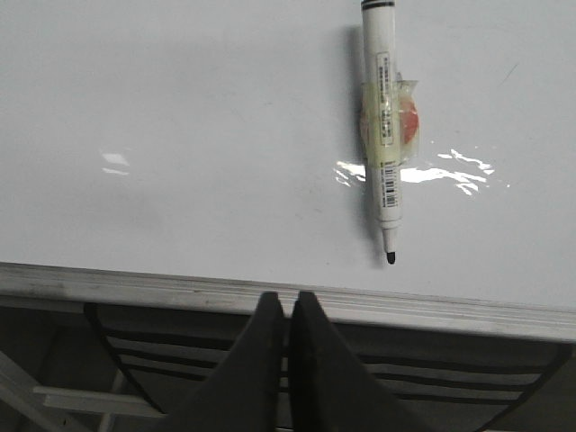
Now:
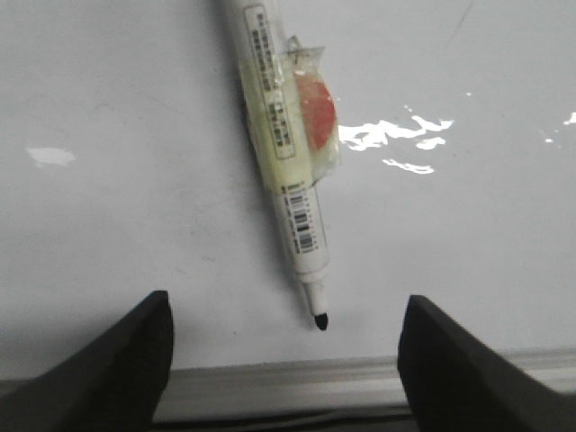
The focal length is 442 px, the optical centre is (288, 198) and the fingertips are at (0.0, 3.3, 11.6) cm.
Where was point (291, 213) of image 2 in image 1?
[384, 180]
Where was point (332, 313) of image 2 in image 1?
[398, 256]
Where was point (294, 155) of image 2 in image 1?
[392, 143]
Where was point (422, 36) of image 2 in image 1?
[481, 81]
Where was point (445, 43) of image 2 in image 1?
[495, 87]
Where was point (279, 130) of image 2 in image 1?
[385, 127]
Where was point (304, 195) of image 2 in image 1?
[394, 170]
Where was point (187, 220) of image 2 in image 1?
[308, 183]
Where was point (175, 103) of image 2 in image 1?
[314, 107]
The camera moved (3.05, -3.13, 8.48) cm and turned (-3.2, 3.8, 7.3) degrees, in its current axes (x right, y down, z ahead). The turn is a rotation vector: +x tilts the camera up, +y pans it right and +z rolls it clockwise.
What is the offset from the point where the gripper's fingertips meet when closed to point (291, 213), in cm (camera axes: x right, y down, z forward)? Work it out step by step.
Same point in image 1: (384, 180)
Lens distortion: small
Corrected for the turn = (384, 180) rotated by (3.2, -3.8, -7.3) degrees = (350, 145)
Parallax in y = 145 - 213 = -68 px
Pixels from centre = 145 - 198 = -53 px
Depth = (focal length * move down - pixels from centre * move ahead) / parallax = (442 * (-3.13) - (-53) * 8.48) / (-68) = (-1383.46 - (-449.44)) / (-68) = -934.02 / (-68) = 13.7 cm
Right of the camera = (x - centre x) * depth / focal length = (291 - 288) * 13.7 / 442 = 0.1 cm
Down from the camera = (y - centre y) * depth / focal length = (213 - 198) * 13.7 / 442 = 0.5 cm
From the fingertips = (right, down, depth) - fingertips = (0.1, 0.5, 13.7) - (0.0, 3.3, 11.6) = (0.1, -2.8, 2.1) cm
If I closed now, would that point be between the fingertips? no
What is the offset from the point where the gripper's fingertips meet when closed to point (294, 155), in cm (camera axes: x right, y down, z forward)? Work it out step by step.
Same point in image 1: (392, 143)
Lens distortion: small
Corrected for the turn = (392, 143) rotated by (3.2, -3.8, -7.3) degrees = (353, 108)
Parallax in x = 353 - 294 = 59 px
Pixels from centre = 353 - 288 = 65 px
Depth = (focal length * move right - pixels from centre * move ahead) / parallax = (442 * 3.05 - 65 * 8.48) / 59 = (1348.1 - 551.2) / 59 = 796.9 / 59 = 13.5 cm
Right of the camera = (x - centre x) * depth / focal length = (294 - 288) * 13.5 / 442 = 0.2 cm
Down from the camera = (y - centre y) * depth / focal length = (155 - 198) * 13.5 / 442 = -1.3 cm
From the fingertips = (right, down, depth) - fingertips = (0.2, -1.3, 13.5) - (0.0, 3.3, 11.6) = (0.2, -4.6, 1.9) cm
If I closed now, would that point be between the fingertips? no
